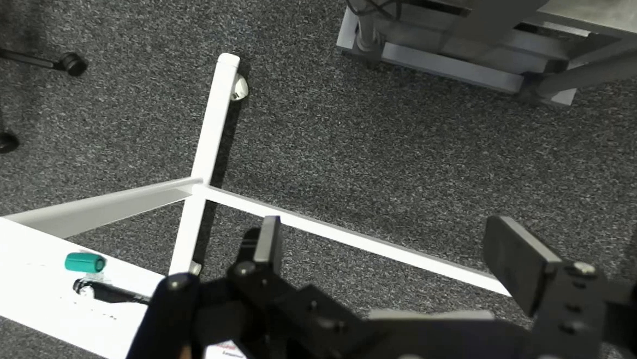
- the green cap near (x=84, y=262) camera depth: 36.4 cm.
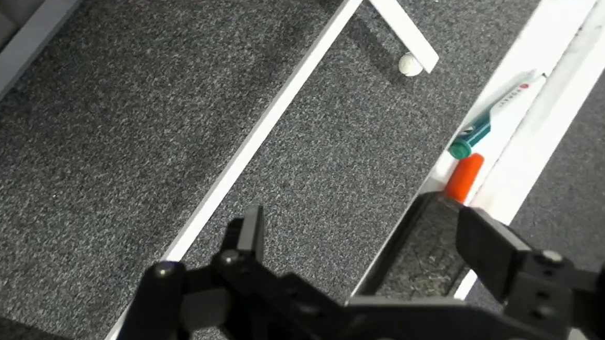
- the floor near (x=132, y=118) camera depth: 88.1 cm.
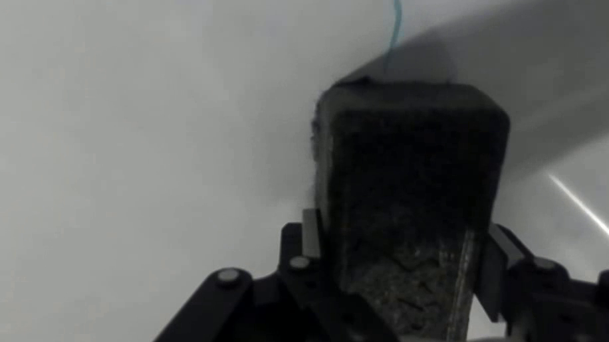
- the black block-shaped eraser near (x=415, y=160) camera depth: 12.5 cm.
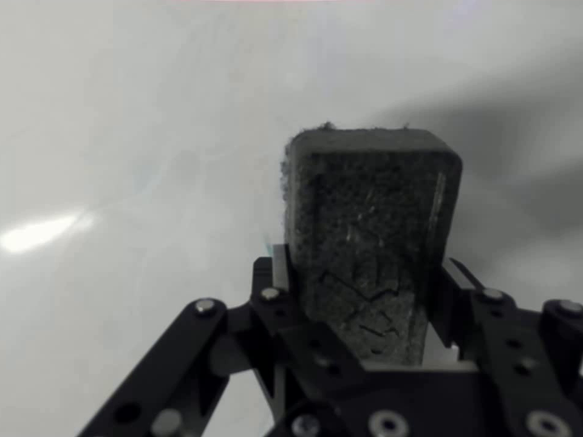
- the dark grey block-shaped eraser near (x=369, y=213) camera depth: 13.1 cm.
